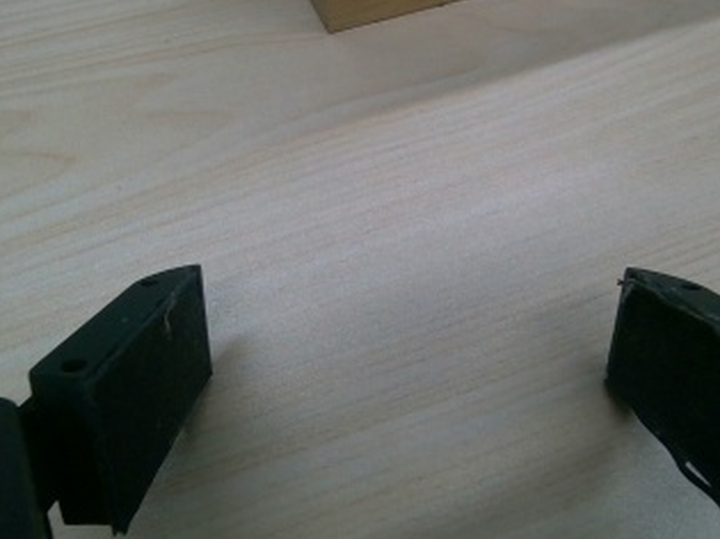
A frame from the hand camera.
**Please tell me the depth of the point at column 152, row 503 as seen from the camera. Give it in centimeters.**
About 9.0 centimetres from the camera.

**Please tell me the depth of the point at column 318, row 259 as seen from the camera. Give it in centimeters.**
About 11.3 centimetres from the camera.

**Please tell me the depth of the point at column 536, row 192 as seen from the camera. Give it in centimeters.**
About 12.1 centimetres from the camera.

